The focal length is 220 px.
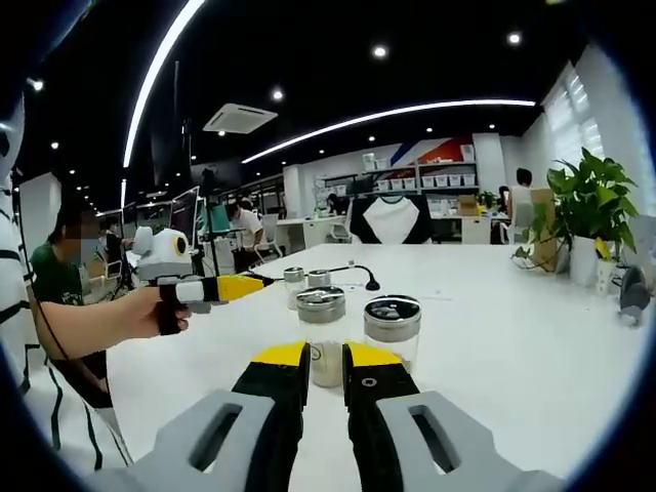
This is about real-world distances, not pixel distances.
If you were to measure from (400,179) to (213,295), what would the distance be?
5.32 m

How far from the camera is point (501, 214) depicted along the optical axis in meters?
2.09

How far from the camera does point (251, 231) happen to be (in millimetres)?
2499

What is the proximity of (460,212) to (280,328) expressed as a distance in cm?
283.3

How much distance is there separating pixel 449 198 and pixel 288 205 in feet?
13.51

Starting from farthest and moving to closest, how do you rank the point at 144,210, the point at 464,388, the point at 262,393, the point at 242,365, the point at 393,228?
the point at 144,210 > the point at 393,228 > the point at 242,365 > the point at 464,388 > the point at 262,393

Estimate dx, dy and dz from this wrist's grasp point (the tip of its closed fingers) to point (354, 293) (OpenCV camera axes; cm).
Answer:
(6.0, 6.4, 39.7)

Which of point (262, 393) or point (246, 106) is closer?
point (262, 393)

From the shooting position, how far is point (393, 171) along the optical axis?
198.23 inches

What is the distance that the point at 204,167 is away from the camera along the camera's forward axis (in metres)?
1.81

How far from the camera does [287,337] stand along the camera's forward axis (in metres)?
0.36

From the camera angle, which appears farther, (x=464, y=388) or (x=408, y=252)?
(x=408, y=252)

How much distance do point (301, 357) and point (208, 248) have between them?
217.7 centimetres

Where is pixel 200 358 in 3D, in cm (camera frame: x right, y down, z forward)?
(-21.1, 19.1, 28.6)

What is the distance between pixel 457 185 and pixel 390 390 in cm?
506.4

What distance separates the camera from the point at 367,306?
0.19 meters

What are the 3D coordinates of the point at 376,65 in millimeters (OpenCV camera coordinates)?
(700, -2455, 2118)

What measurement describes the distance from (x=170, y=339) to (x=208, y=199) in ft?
5.89

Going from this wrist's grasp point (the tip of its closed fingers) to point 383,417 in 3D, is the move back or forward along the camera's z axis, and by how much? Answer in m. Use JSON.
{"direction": "back", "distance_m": 0.079}

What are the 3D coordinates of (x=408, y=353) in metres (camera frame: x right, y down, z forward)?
(0.077, 0.099, 0.171)

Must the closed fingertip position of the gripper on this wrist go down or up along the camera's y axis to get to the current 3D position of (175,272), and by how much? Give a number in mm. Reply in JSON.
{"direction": "up", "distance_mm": 21}

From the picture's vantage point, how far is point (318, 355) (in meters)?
0.22

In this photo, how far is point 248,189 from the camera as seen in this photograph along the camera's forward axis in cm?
570.3

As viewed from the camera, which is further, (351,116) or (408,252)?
(351,116)

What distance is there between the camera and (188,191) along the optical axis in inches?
29.51

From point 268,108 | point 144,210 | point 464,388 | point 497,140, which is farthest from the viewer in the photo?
point 144,210

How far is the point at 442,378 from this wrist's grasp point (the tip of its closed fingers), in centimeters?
19.3
